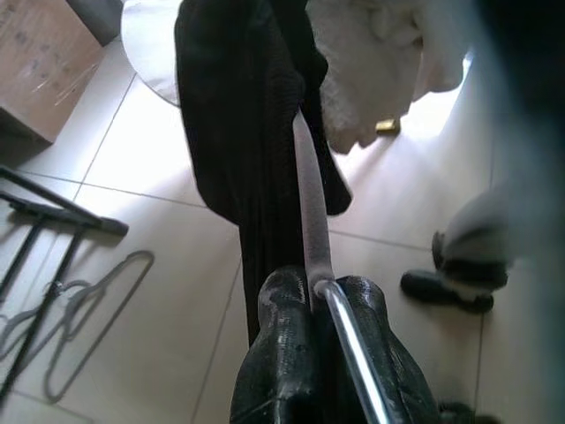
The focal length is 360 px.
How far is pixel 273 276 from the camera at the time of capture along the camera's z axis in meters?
0.091

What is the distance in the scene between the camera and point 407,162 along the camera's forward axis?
0.893m

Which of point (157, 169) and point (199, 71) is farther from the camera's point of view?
point (157, 169)

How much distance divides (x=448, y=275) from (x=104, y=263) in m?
0.795

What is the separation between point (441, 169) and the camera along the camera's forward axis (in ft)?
2.856

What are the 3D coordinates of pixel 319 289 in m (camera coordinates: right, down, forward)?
(0.008, 0.017, 0.081)

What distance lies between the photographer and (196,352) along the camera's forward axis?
0.802 meters

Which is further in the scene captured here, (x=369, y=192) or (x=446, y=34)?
(x=369, y=192)

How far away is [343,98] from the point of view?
46.4 cm

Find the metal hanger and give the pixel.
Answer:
(309, 213)

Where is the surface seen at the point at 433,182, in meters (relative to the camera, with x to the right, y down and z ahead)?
(0.366, -0.077, 0.862)

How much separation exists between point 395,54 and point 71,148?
0.978 meters

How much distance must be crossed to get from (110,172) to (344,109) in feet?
2.562

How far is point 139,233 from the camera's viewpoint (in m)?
0.917

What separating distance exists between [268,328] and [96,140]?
115.2 cm

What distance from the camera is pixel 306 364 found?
0.063 meters

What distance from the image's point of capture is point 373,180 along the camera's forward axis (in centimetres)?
89.3

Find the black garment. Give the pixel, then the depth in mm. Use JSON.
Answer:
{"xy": [239, 132], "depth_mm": 167}

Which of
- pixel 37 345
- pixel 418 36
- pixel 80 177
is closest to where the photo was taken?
pixel 418 36
